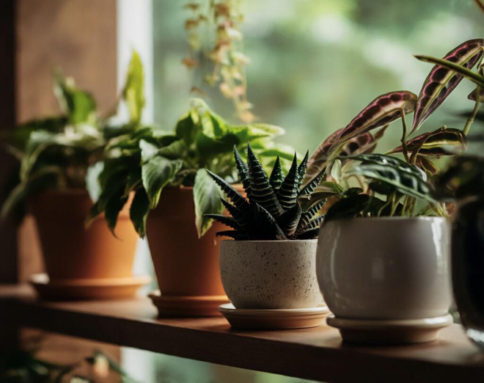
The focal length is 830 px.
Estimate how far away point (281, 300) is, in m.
0.86
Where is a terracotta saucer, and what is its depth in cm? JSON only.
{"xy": [390, 329], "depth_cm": 74.1}
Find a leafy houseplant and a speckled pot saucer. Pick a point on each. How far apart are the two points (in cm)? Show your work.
Leafy houseplant: at (179, 198), depth ≈ 100.7 cm
Speckled pot saucer: at (274, 317), depth ≈ 85.2 cm
Gap in the image plane ≈ 16.3 cm
Depth gap = 100.7 - 85.2 = 15.5 cm
Straight-line distance = √(gap in the image plane² + depth gap²) = √(16.3² + 15.5²) = 22.5 cm
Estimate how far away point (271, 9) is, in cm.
136.8
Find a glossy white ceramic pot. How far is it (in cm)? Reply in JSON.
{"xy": [385, 267], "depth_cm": 73.4}
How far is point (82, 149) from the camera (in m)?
1.30
